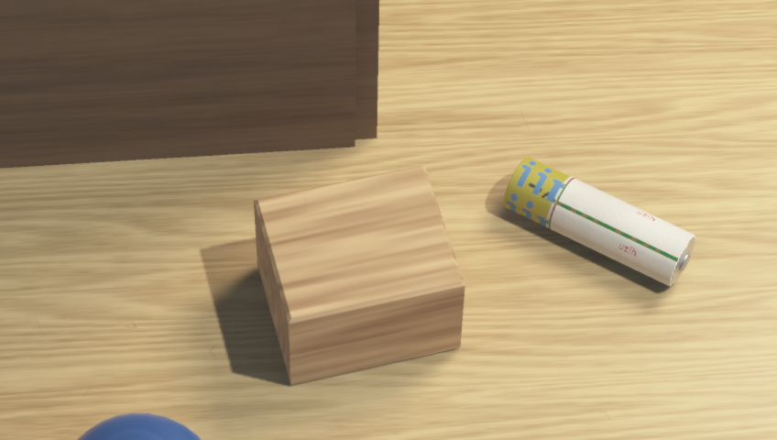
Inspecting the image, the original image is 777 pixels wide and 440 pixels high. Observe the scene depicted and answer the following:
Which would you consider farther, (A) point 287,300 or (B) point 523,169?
(B) point 523,169

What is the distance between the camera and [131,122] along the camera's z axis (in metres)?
0.875

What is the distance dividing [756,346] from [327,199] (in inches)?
6.52

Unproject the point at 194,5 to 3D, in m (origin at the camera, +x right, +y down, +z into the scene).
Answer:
(-0.068, -0.075, 0.822)

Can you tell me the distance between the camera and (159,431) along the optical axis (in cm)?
76.8

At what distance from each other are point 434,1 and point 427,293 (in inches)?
6.78

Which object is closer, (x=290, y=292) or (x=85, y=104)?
(x=290, y=292)

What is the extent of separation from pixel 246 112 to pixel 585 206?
0.131m

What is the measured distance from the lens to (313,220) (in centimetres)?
82.7

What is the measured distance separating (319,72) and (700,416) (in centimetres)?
18.6

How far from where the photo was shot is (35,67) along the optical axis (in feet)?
2.767

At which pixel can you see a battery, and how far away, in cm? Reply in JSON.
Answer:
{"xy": [599, 221], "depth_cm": 85.9}

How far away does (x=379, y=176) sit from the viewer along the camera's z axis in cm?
83.8

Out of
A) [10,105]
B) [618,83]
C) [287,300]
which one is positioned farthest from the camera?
[618,83]

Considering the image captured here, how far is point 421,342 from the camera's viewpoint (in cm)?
83.8

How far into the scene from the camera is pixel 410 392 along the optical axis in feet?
2.752

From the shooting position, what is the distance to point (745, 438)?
830 millimetres

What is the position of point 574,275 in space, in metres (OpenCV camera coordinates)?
(0.069, 0.021, 0.868)
